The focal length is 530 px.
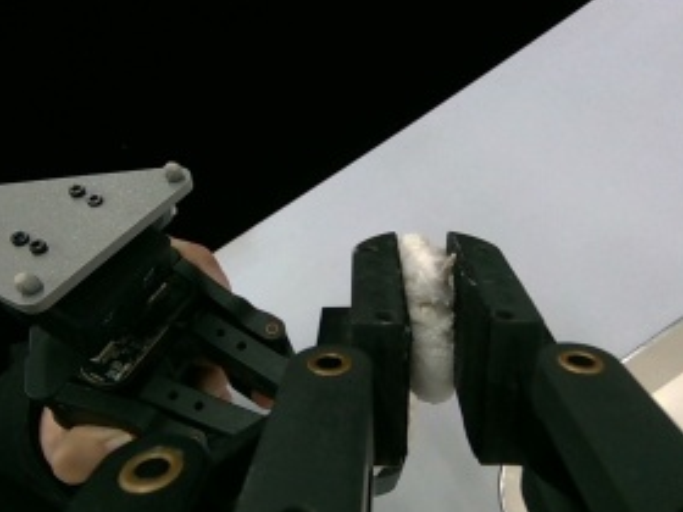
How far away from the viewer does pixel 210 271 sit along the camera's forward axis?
222 mm

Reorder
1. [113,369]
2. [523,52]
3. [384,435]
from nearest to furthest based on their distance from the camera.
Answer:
1. [384,435]
2. [113,369]
3. [523,52]

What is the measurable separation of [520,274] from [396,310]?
21.7 centimetres

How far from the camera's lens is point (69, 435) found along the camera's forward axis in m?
0.199

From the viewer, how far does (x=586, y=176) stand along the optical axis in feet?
1.007

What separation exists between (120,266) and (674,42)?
392 mm

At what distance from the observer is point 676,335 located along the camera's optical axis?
7.54 inches

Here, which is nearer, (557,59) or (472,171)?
(472,171)

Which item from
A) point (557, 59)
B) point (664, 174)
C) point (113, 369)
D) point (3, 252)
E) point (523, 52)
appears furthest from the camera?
point (523, 52)

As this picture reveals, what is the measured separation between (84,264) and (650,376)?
198 mm

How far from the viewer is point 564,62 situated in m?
0.422

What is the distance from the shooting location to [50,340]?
0.197 metres

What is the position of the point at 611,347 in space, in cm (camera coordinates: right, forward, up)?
(11.6, 22.0, -3.9)

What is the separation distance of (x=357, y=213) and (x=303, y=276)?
6.9cm

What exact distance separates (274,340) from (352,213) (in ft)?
0.762

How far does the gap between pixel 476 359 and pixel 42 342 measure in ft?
0.568

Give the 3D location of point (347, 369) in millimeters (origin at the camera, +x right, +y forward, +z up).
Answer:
(1, 71, -15)

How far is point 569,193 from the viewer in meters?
0.303

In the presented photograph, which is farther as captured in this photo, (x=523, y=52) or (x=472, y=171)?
(x=523, y=52)

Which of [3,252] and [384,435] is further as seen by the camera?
[3,252]

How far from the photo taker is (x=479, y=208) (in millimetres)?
341

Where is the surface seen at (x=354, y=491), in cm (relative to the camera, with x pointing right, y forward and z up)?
(0.1, 5.2, -2.3)

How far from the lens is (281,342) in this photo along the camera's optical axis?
0.205 m
